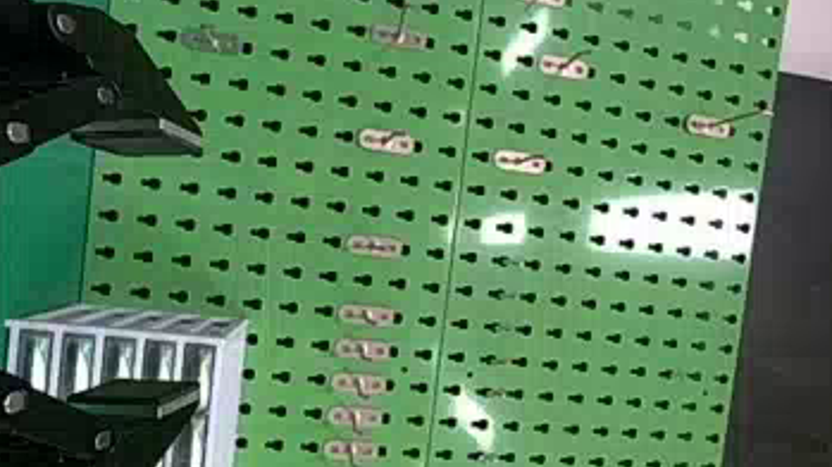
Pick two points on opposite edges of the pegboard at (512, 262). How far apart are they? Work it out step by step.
Real size ≈ 99.8 cm
Edges: (89, 262), (747, 262)
Apparent size = 747 - 89 = 658 px
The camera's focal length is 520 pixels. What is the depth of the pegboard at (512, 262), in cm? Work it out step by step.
Distance from the camera = focal length · real size / apparent size = 520 · 99.8 / 658 = 78.9 cm
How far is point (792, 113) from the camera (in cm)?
89.2
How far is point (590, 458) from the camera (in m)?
0.808
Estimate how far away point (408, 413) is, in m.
0.760
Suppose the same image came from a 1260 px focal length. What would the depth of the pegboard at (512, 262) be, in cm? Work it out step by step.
Distance from the camera = focal length · real size / apparent size = 1260 · 99.8 / 658 = 191.1 cm
